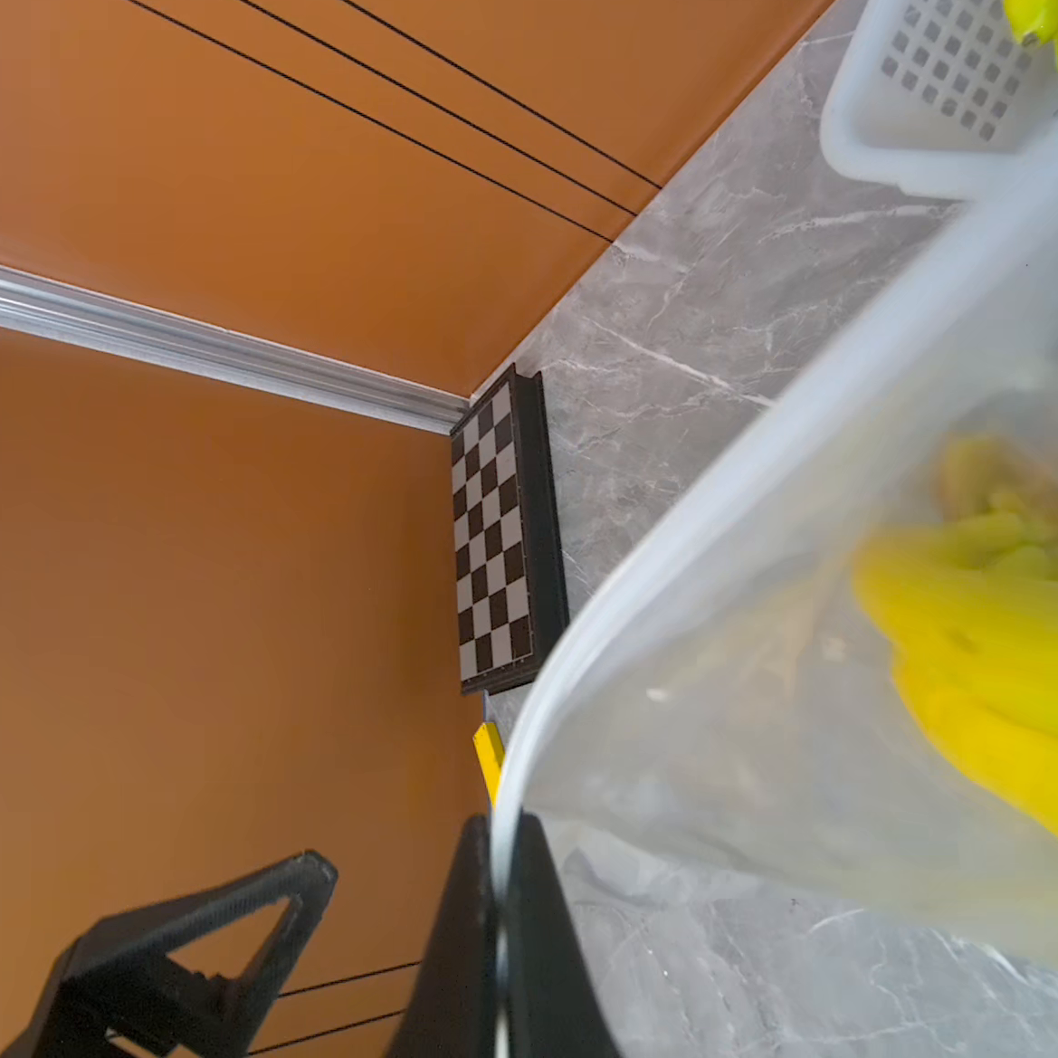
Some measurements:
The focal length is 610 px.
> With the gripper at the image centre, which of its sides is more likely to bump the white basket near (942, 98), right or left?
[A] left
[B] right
[B]
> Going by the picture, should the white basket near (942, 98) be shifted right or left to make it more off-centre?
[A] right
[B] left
[A]
